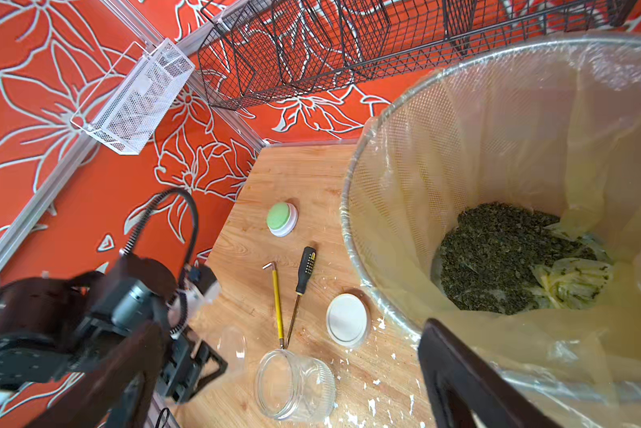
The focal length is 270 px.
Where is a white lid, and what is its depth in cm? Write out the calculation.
Position in the image: (346, 312)
Edge pixels: (326, 320), (369, 320)
Span in pixels = 369 - 326 = 43 px
Physical span: about 7.9 cm
Distance = focal length * physical span / span in pixels = 270 * 7.9 / 43 = 49.6 cm
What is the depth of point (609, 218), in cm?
29.5
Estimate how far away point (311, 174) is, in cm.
75.6
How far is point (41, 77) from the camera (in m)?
0.594
